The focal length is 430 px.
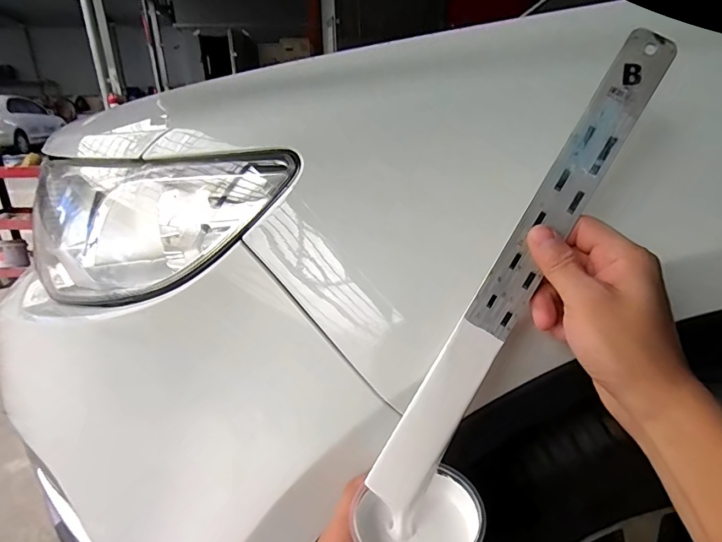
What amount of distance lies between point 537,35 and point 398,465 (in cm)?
45.6

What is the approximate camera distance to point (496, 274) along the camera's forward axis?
28.4cm

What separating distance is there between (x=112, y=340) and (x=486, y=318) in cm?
46.9

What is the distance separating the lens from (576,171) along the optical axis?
0.909ft

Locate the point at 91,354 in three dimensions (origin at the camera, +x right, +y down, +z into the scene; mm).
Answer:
(-339, 105, 545)

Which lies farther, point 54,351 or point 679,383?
point 54,351

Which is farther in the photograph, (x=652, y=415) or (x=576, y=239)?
(x=576, y=239)

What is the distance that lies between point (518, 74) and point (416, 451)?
1.385ft

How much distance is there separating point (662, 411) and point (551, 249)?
0.103m

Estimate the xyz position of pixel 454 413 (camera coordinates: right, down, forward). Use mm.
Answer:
(62, 94, 286)

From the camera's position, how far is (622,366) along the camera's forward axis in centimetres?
22.7

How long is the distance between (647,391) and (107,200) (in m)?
0.505

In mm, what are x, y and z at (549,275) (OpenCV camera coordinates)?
(115, 3, 265)

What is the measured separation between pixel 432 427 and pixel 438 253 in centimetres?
31.2

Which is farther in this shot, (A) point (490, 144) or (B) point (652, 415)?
(A) point (490, 144)

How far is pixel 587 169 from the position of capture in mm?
277

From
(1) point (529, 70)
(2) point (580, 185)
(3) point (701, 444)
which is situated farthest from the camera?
(1) point (529, 70)

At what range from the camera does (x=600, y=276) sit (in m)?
0.256

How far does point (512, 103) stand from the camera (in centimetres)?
50.6

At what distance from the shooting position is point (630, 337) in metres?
0.228

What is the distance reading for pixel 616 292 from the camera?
0.776 ft

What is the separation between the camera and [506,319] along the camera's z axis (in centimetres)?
28.5

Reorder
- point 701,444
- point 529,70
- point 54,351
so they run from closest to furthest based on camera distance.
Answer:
point 701,444
point 529,70
point 54,351
